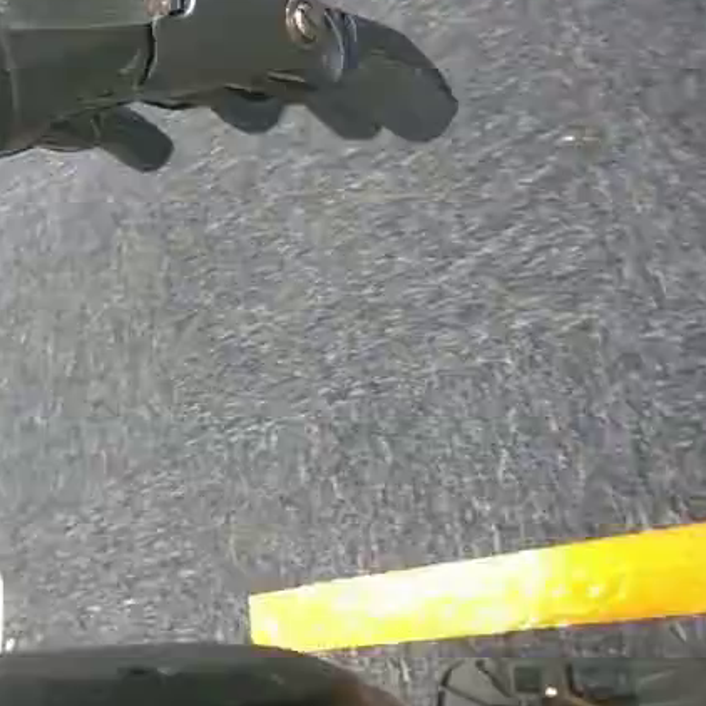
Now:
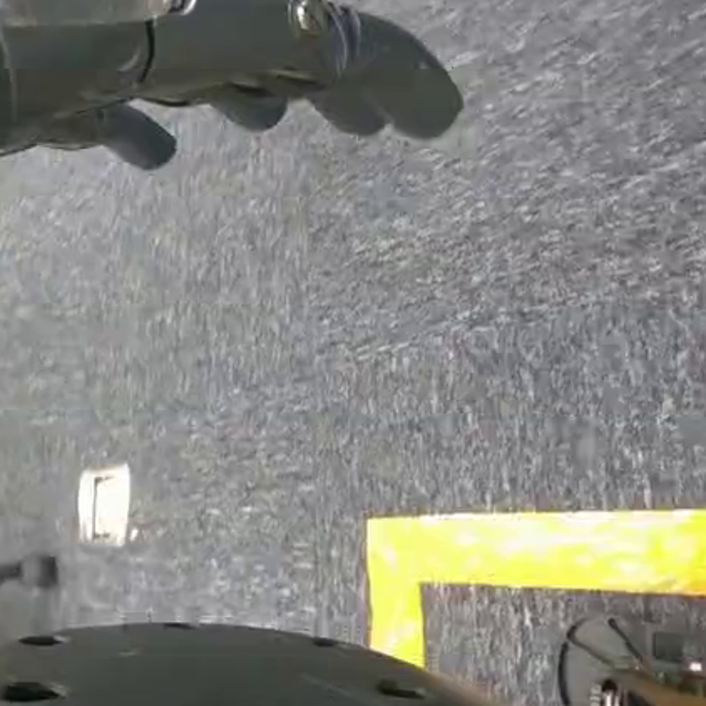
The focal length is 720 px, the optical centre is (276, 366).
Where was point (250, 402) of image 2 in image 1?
[125, 493]
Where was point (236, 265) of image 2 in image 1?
[104, 358]
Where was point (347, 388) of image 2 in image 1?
[220, 470]
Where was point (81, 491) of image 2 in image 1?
out of view
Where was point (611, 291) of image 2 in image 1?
[447, 361]
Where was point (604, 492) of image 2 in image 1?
[460, 543]
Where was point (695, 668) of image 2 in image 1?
[550, 693]
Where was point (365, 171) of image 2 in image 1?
[224, 263]
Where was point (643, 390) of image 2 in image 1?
[483, 446]
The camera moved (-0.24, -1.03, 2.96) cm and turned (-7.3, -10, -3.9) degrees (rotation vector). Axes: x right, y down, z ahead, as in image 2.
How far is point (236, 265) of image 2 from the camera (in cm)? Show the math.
In image 1: (104, 358)
Lens distortion: small
With the camera's turn undone = (104, 358) rotated by (7.3, 10, 3.9) degrees = (236, 260)
Parallax in y = 260 - 265 = -5 px, too small to triangulate
Depth by eye: about 80.3 cm
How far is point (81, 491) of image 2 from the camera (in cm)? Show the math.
In image 1: out of view, so can't triangulate
Depth by eye: about 93.6 cm
